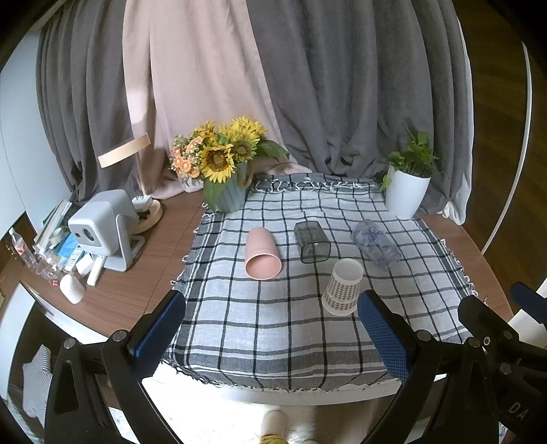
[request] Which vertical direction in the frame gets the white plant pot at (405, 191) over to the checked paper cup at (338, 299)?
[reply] Down
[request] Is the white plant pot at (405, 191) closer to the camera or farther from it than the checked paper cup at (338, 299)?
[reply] Farther
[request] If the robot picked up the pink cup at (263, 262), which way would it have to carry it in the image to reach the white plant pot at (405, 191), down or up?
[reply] Up
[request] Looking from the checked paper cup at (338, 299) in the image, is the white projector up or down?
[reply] Up
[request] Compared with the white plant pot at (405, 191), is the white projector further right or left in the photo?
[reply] Left
